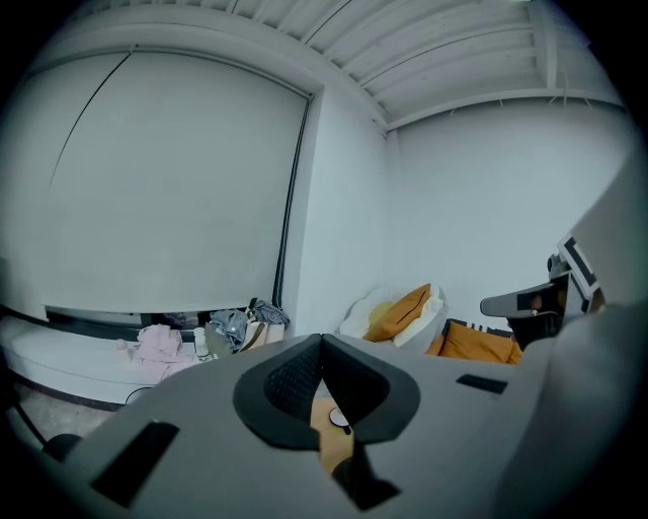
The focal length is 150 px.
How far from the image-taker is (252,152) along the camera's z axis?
84.9 cm

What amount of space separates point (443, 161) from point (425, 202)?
446mm

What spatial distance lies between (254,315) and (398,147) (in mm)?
2122

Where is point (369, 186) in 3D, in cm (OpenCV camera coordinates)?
(42.3, -69.7, 127.0)

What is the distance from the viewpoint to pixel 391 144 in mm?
1424

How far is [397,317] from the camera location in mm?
767

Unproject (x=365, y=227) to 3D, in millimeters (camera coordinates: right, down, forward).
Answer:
(365, -302, 1265)

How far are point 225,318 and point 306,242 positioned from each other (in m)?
0.638

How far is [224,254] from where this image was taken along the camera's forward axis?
2.749 ft

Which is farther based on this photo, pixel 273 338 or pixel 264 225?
pixel 264 225

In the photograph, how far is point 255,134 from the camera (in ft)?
2.727

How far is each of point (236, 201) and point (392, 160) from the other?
5.351 feet

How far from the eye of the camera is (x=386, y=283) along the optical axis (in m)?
1.464

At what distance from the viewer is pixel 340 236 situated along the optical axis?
1.098 metres

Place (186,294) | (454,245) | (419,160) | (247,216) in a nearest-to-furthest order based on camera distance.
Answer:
(186,294), (247,216), (454,245), (419,160)

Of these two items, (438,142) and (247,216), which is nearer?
(247,216)

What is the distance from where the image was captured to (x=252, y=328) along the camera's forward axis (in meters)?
0.751

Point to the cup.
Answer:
[336,417]
